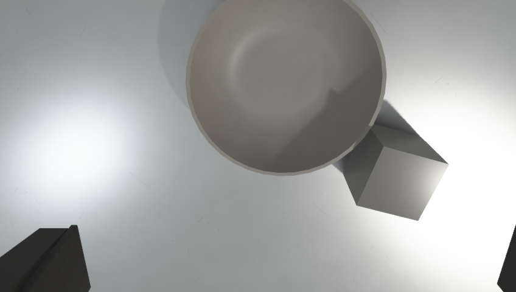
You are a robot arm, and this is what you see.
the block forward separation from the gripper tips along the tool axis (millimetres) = 180
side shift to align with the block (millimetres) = 95 right
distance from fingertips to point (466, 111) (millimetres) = 288
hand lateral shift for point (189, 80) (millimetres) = 55 left
